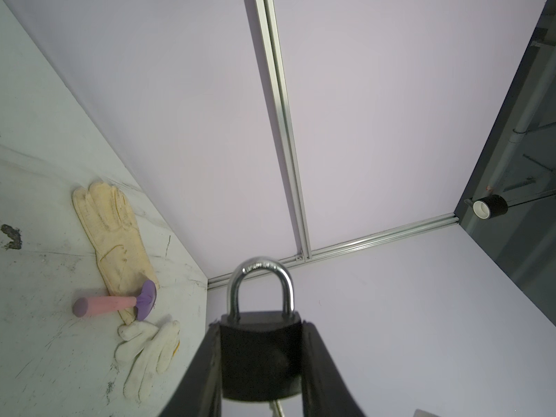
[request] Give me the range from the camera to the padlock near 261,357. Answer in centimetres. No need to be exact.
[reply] 9
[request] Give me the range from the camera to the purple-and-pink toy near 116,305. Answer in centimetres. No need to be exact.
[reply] 37
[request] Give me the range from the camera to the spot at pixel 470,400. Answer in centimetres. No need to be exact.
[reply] 60
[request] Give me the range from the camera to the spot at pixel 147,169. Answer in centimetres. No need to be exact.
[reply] 56
